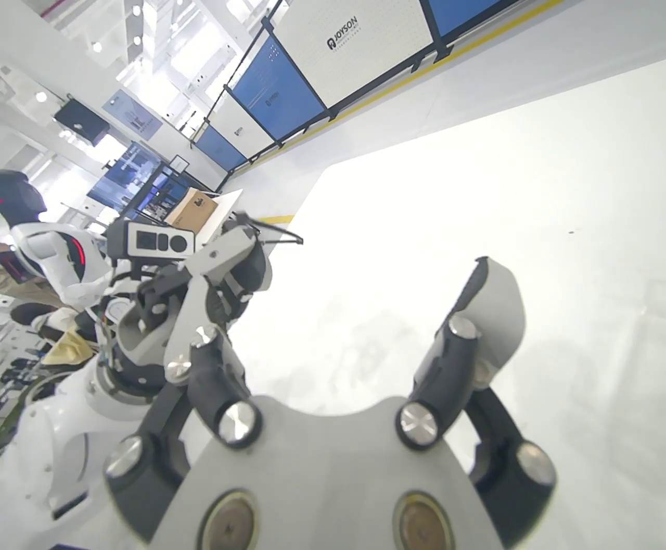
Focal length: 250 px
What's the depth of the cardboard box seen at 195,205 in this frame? Roughly 5.1 ft from the viewpoint.
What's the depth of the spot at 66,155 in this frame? Roughly 11.9 ft from the viewpoint.
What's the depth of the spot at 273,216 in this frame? Roughly 7.9 ft from the viewpoint.
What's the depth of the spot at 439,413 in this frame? Roughly 0.2 ft from the viewpoint.
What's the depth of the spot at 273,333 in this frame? Roughly 1.4 ft from the viewpoint.
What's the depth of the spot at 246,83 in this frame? Roughly 9.7 ft from the viewpoint.
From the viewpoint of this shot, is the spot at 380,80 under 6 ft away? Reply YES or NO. NO.
